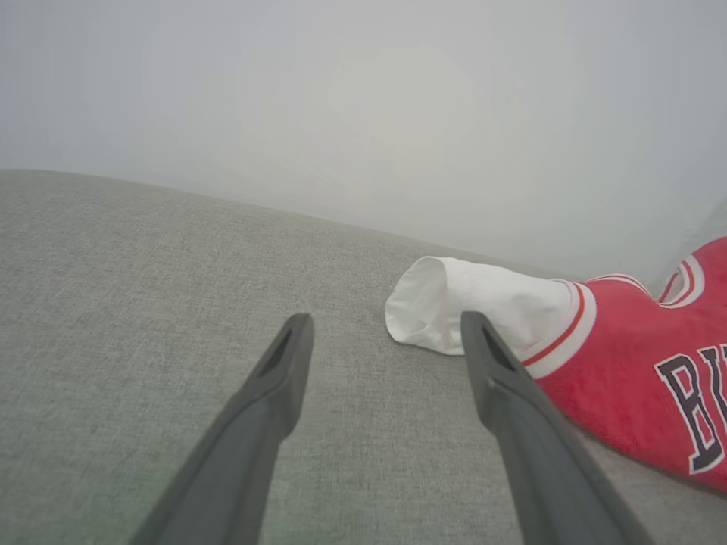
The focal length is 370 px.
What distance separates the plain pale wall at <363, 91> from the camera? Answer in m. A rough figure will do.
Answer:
0.47 m
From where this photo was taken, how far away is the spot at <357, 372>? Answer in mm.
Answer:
214 mm
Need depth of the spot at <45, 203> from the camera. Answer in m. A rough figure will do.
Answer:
0.30 m
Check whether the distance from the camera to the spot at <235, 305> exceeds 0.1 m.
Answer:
Yes
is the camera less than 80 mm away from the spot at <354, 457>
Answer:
No
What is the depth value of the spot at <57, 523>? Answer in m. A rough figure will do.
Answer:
0.14 m
